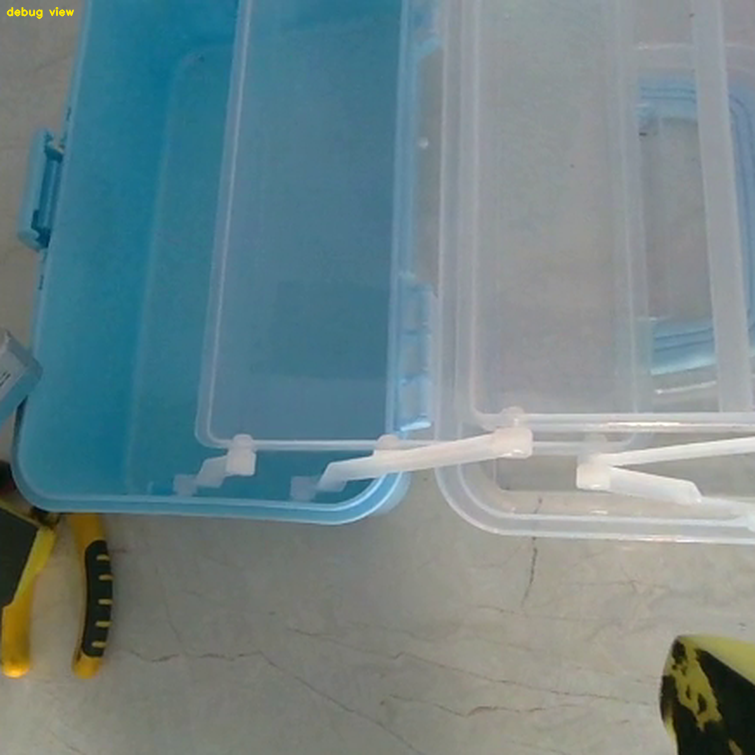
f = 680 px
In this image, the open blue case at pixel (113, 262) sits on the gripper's left.
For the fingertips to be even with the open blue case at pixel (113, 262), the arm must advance 0.25 meters.
